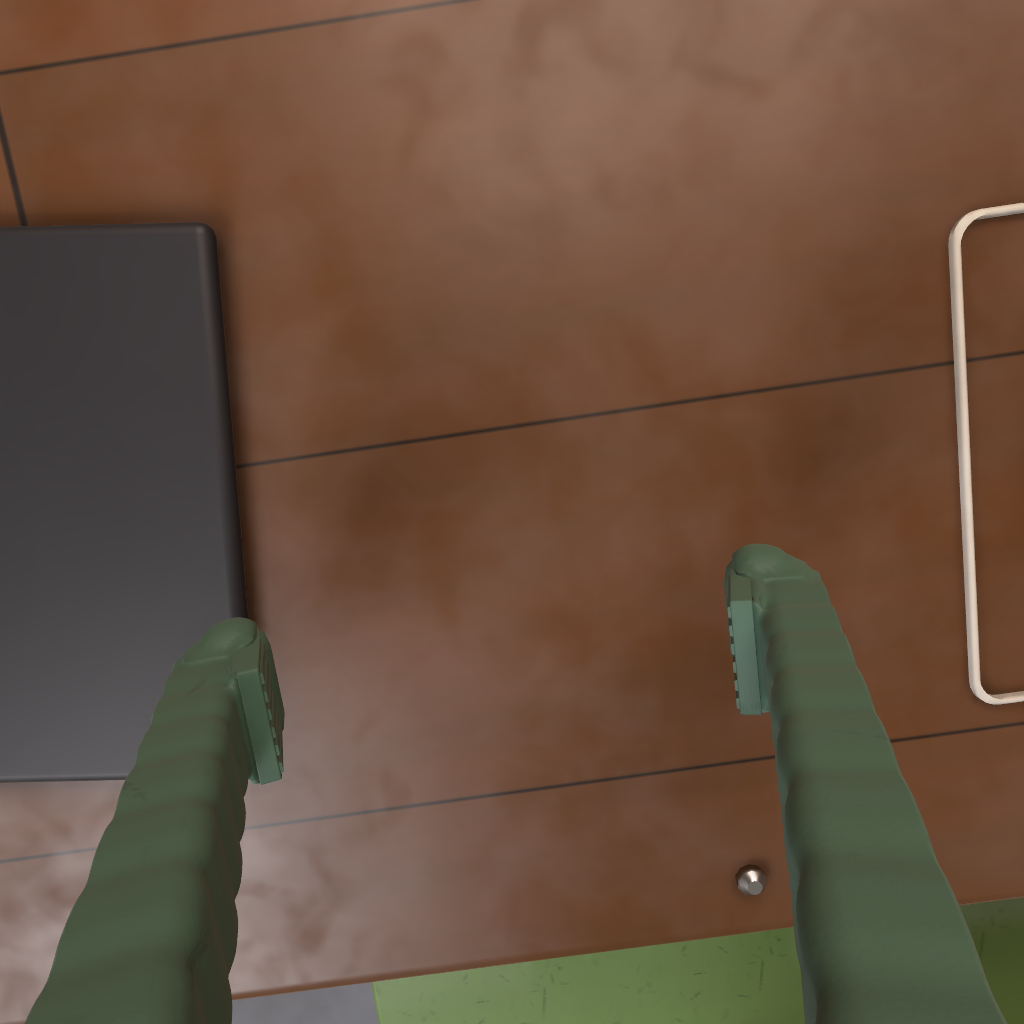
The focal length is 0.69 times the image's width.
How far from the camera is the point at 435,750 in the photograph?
0.277 metres

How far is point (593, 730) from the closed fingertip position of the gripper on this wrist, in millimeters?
71

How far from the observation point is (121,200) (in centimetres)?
24.5

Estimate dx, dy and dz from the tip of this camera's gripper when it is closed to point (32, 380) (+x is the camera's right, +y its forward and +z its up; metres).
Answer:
(-0.160, 0.015, 0.086)

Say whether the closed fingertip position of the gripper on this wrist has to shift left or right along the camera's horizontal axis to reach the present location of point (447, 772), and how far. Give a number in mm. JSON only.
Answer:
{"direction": "left", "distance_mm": 22}

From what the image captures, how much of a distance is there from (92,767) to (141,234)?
0.192 metres

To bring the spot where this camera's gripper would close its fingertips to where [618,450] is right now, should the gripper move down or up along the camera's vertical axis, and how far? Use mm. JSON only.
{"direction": "up", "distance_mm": 63}

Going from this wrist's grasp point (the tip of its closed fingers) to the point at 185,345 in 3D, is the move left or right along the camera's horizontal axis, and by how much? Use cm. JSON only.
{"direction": "left", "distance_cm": 10.7}

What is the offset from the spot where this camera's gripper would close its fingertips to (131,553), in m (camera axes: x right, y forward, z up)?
(-0.131, 0.024, 0.027)

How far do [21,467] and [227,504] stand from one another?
7.1 cm

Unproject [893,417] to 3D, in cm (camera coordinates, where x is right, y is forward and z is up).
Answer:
(13.7, 25.7, 3.4)

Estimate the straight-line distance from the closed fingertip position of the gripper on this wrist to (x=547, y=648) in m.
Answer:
0.045

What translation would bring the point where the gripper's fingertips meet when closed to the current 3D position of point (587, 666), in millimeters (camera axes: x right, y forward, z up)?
(32, 42, -17)

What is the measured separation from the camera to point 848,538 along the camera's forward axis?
26.4cm

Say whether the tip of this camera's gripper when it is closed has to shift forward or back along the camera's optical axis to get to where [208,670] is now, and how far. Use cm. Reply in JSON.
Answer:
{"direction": "back", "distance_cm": 3.2}

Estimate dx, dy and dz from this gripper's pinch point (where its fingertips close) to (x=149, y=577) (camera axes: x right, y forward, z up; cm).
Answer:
(-12.6, 2.5, 1.8)

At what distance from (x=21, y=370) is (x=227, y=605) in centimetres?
10.5

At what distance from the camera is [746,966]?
555 millimetres

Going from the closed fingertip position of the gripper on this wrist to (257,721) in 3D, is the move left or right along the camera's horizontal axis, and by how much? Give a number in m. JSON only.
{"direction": "left", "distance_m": 0.064}

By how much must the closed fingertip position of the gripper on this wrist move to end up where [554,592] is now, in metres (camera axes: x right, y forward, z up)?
(0.019, 0.037, 0.011)
